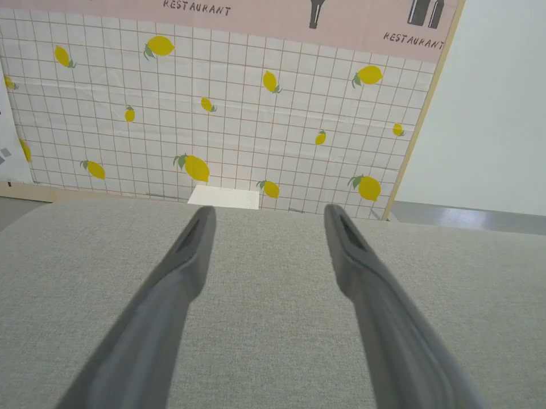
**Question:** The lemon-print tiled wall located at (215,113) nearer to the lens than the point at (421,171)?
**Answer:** Yes.

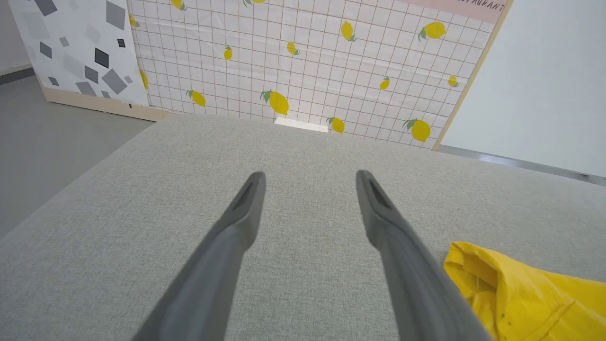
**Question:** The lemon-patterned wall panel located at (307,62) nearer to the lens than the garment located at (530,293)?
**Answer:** No.

